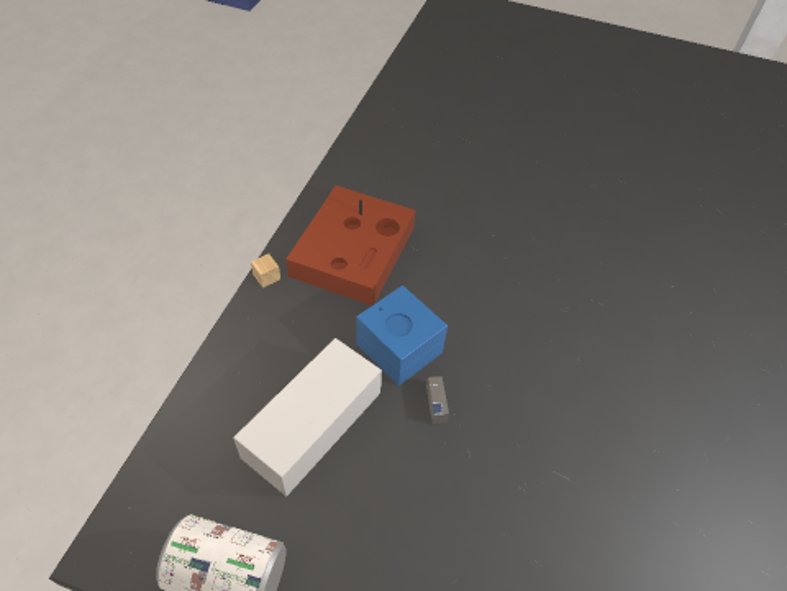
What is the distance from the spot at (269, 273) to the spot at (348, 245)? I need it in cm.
11.9
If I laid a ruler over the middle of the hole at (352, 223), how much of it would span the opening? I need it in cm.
2.6
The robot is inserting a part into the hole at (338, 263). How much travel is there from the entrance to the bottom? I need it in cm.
1.0
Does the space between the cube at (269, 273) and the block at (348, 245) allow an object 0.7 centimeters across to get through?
yes
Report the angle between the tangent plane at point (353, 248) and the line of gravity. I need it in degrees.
90
